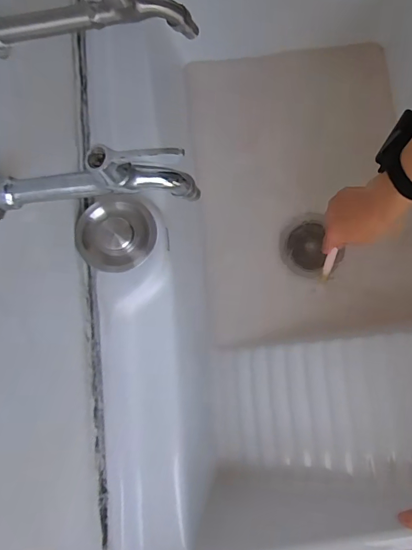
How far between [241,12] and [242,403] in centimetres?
59.8

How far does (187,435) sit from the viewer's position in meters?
0.581

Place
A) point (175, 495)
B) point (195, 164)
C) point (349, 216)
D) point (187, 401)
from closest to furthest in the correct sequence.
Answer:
point (349, 216) < point (175, 495) < point (187, 401) < point (195, 164)

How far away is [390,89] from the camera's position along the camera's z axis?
644 millimetres

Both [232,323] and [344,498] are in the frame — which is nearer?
[344,498]

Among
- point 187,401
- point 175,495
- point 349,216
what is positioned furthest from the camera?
point 187,401

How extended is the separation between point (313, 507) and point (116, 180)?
45.6 cm

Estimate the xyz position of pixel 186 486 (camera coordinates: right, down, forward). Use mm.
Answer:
(-15, 258, 543)

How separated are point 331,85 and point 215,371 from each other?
52.2 centimetres

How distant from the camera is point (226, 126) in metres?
0.678

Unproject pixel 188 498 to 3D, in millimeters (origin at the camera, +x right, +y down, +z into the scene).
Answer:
(-12, 268, 534)

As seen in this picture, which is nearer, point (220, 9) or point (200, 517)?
point (200, 517)

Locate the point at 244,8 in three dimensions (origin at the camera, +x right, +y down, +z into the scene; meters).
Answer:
(0.061, -0.416, 0.595)

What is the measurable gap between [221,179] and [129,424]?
0.380 metres

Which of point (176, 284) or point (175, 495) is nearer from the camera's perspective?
point (175, 495)

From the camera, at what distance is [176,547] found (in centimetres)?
49.7

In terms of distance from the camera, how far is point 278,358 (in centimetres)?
62.1

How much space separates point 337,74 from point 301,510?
67.3 cm

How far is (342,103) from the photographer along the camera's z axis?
2.184ft

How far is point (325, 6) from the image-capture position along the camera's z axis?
1.863ft

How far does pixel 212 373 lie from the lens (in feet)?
2.028

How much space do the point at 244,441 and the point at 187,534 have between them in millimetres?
129

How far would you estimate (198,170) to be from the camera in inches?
26.12
